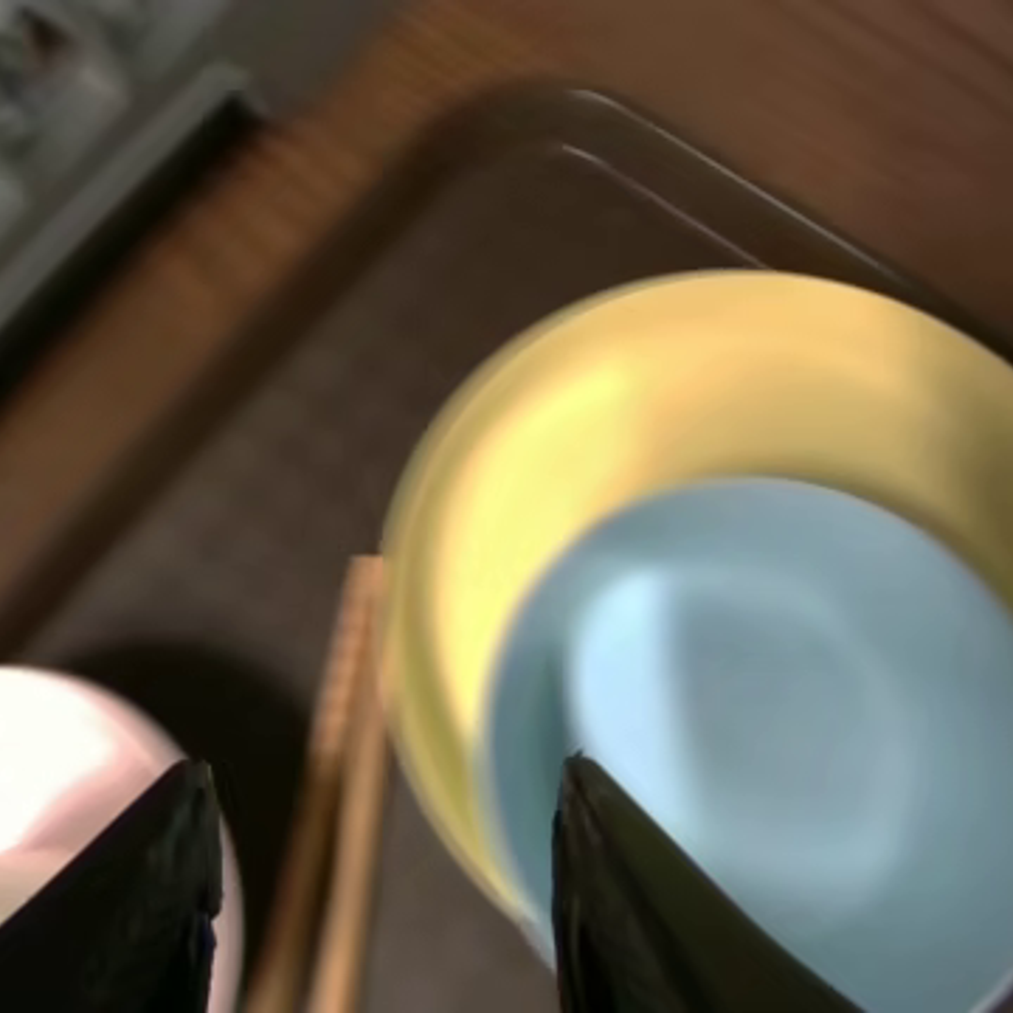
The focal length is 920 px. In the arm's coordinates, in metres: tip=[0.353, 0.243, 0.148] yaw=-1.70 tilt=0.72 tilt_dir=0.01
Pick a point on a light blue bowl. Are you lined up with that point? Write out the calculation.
Light blue bowl: pixel (761, 648)
Where the gripper would land if it went straight down: (445, 797)
Offset right in the picture ~ 0.083 m
Offset up in the picture ~ 0.037 m
Picture right, in the arm's axes = (cos(yaw), sin(yaw)) = (cos(-1.70), sin(-1.70)) = (-0.129, -0.992)
Picture up, in the arm's axes = (-sin(yaw), cos(yaw)) = (0.992, -0.129)
Move = offset right * picture right + offset up * picture up = 0.083 * (-0.129, -0.992) + 0.037 * (0.992, -0.129) = (0.026, -0.087) m
New position = tip + move = (0.353, 0.243) + (0.026, -0.087) = (0.379, 0.156) m
Distance to move = sqrt(0.026**2 + (-0.087)**2) = 0.091 m
Lined up (within 0.02 m)? 0.091 >= 0.02, so no
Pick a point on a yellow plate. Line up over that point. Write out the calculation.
Yellow plate: pixel (724, 370)
Where the gripper would land if it went straight down: (445, 797)
Offset right in the picture ~ 0.080 m
Offset up in the picture ~ 0.115 m
Picture right, in the arm's axes = (cos(yaw), sin(yaw)) = (cos(-1.70), sin(-1.70)) = (-0.129, -0.992)
Picture up, in the arm's axes = (-sin(yaw), cos(yaw)) = (0.992, -0.129)
Move = offset right * picture right + offset up * picture up = 0.080 * (-0.129, -0.992) + 0.115 * (0.992, -0.129) = (0.104, -0.094) m
New position = tip + move = (0.353, 0.243) + (0.104, -0.094) = (0.457, 0.149) m
Distance to move = sqrt(0.104**2 + (-0.094)**2) = 0.140 m
Lined up to begin with (within 0.02 m)? 0.140 >= 0.02, so no
